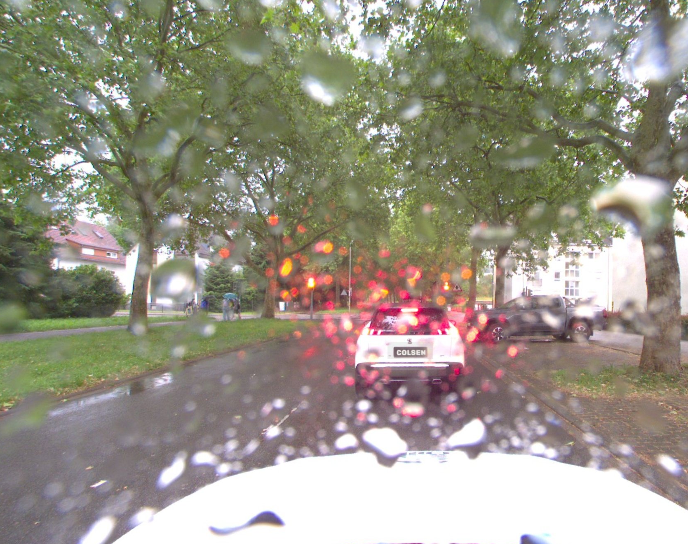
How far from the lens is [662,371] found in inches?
242

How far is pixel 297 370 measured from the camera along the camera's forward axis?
9088 mm

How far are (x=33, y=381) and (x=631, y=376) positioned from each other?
34.1 ft

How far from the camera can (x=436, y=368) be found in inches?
227

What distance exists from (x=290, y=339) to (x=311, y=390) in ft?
33.8

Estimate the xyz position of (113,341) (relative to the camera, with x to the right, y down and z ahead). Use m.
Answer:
(-6.63, 2.09, 13.15)

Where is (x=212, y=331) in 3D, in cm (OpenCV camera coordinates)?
(-536, 254, 1808)

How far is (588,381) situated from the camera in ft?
20.9

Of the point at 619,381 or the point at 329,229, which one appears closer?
the point at 619,381

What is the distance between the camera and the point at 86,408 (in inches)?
307

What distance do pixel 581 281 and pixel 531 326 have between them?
43.9 m

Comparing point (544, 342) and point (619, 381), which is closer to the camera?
point (619, 381)

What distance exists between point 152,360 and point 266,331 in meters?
8.52

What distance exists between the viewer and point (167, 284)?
5474 cm

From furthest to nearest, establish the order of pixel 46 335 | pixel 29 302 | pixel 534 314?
1. pixel 29 302
2. pixel 46 335
3. pixel 534 314

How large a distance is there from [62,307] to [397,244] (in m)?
29.4

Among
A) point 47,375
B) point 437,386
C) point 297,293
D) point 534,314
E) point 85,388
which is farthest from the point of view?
point 297,293

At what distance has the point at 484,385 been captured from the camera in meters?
5.66

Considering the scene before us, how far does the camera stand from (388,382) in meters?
5.84

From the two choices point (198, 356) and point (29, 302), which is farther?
point (29, 302)

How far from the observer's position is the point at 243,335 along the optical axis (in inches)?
653

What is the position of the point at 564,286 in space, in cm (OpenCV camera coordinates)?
(3013, 182, 4982)

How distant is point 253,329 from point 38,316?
56.5 feet
